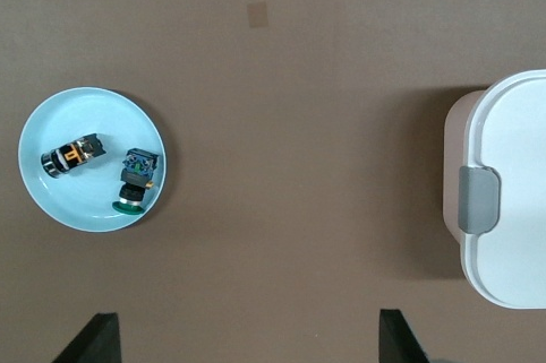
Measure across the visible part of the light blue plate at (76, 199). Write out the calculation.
Real size ≈ 18.1 cm
Edge pixels: (43, 209), (141, 110)
Size in pixels = √((141 - 43)² + (209 - 110)²) = 139 px
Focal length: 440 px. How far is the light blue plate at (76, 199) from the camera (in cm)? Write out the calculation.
Distance from the camera = focal length · real size / size in pixels = 440 · 18.1 / 139 = 57.3 cm
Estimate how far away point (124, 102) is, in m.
0.544
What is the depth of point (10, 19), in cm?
53.5
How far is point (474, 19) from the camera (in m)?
0.533
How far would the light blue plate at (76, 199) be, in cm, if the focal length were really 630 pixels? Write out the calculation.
Distance from the camera = focal length · real size / size in pixels = 630 · 18.1 / 139 = 82.0 cm
